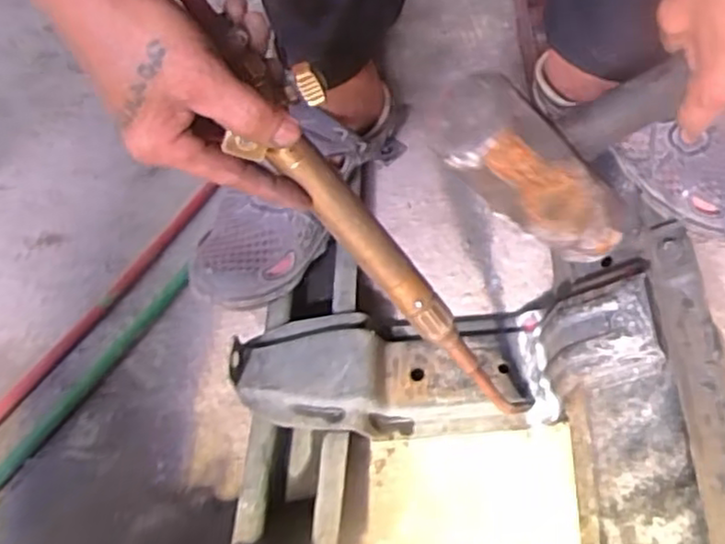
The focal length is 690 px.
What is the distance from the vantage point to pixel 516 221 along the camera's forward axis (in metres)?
0.399

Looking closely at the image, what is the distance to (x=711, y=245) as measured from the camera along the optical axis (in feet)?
1.984

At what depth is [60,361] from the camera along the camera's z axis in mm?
657

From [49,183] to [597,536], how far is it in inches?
23.94

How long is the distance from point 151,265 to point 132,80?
364 millimetres

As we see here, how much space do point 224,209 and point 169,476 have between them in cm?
21.1

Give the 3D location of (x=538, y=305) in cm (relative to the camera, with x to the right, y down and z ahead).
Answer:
(15.9, 2.9, 60.5)

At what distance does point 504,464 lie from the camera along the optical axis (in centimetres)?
56.1

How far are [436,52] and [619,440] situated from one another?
493 mm

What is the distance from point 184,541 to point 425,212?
32.4cm

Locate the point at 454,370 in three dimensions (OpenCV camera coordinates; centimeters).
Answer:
(7.9, 7.7, 57.7)

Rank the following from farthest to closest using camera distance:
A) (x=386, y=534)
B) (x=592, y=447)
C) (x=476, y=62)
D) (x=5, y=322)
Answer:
(x=476, y=62) → (x=5, y=322) → (x=386, y=534) → (x=592, y=447)

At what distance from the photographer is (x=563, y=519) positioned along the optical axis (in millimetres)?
536

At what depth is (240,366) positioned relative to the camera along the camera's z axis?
22.13 inches

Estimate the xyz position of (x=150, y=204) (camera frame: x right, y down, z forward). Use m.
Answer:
(-0.197, -0.072, 0.725)

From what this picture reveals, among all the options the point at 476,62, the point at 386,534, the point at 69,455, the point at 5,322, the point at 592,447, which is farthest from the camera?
the point at 476,62

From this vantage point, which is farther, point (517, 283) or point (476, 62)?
point (476, 62)

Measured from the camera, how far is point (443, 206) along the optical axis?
2.235ft

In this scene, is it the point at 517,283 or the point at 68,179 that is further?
the point at 68,179

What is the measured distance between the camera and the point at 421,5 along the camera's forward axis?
844mm

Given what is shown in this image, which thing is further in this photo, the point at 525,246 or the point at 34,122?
the point at 34,122

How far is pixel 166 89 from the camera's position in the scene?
1.130 ft

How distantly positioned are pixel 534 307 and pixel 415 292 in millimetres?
189
